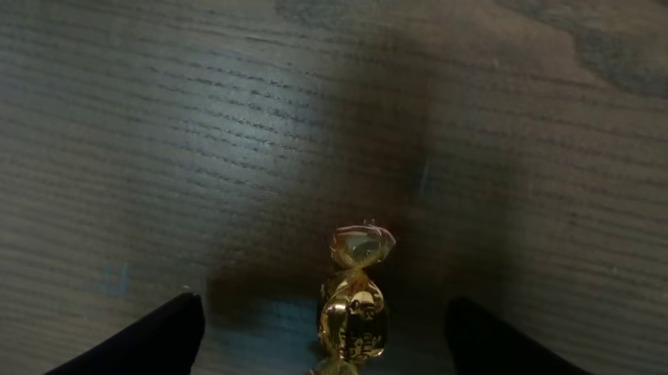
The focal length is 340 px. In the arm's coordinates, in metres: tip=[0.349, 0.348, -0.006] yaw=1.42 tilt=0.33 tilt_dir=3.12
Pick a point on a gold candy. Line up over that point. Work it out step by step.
Gold candy: pixel (354, 303)
Spot straight below the gripper: (333, 295)
Offset right in the image ≈ 0.006 m
Offset up in the image ≈ 0.001 m
Image right, in the arm's axes = (cos(yaw), sin(yaw)) = (cos(1.42), sin(1.42)) = (0.150, 0.989)
Image up, in the arm's axes = (-sin(yaw), cos(yaw)) = (-0.989, 0.150)
Move = offset right × image right + offset up × image up = 0.006 × (0.150, 0.989) + 0.001 × (-0.989, 0.150) = (0.000, 0.006) m
Target = tip + move = (0.349, 0.348) + (0.000, 0.006) = (0.349, 0.354) m
Distance to move = √(0.000² + 0.006²) = 0.006 m
Lined up before moving (within 0.02 m)? 0.006 < 0.02, so yes
